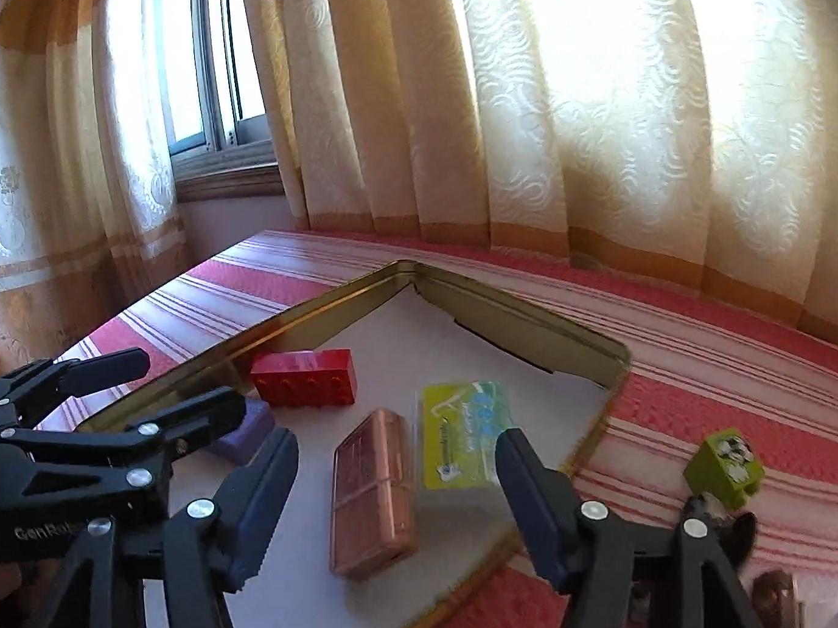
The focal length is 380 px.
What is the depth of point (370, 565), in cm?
13.0
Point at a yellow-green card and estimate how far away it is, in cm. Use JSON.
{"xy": [461, 436], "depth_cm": 17.1}
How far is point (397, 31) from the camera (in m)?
0.299
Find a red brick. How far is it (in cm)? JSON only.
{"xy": [306, 378], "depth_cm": 21.9}
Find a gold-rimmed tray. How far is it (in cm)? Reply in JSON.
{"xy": [519, 311], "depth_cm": 23.8}
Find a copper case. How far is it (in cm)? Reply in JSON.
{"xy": [371, 493], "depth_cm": 14.7}
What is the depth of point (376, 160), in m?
0.423
